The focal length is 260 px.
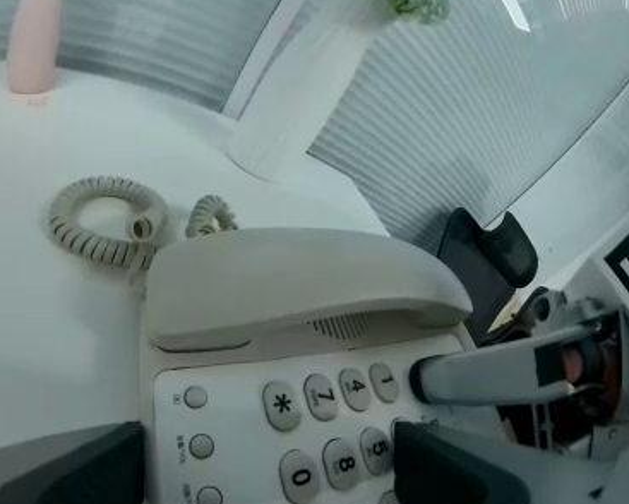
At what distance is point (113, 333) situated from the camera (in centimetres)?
10.0

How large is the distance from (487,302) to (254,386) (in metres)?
1.149

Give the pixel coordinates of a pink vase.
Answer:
(33,36)

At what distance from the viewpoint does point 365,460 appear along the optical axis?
8.3cm

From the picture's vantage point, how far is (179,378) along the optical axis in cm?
7.7

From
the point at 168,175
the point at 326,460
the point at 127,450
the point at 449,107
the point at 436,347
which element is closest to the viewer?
the point at 127,450

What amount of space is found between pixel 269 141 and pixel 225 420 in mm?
271

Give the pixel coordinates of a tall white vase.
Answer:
(297, 95)

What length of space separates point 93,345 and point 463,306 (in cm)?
20.1

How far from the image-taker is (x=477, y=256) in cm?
93.2

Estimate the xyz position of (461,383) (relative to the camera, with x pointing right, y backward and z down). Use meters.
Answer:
(0.074, -0.109, 0.060)

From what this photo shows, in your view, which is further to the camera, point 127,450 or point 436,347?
point 436,347

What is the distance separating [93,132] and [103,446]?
0.273 m

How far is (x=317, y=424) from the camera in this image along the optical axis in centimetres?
8.6

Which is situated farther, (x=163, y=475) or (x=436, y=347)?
(x=436, y=347)

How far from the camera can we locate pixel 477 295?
0.930 meters

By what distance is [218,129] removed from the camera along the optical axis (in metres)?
0.349

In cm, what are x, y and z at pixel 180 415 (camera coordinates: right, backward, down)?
(-4.5, -6.9, 5.5)

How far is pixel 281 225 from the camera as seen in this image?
261 millimetres
